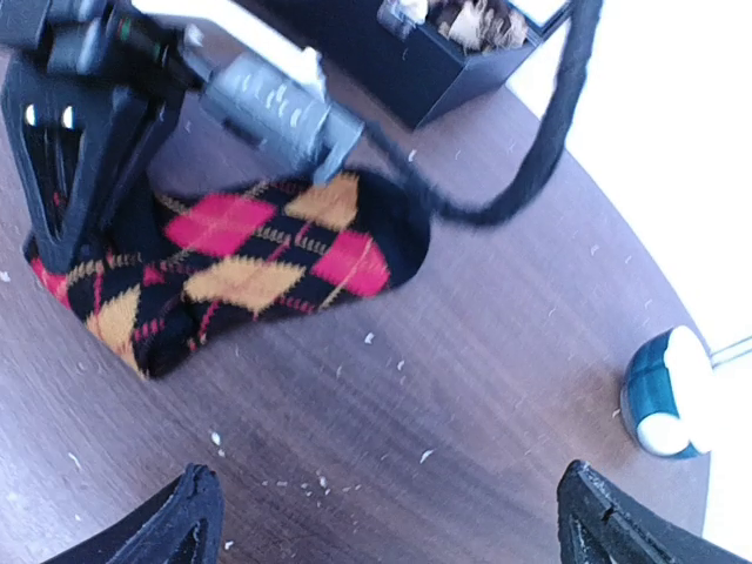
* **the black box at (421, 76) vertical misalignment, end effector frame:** 12 centimeters up.
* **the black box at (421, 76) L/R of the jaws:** Right.
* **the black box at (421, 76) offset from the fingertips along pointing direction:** 24 centimeters.
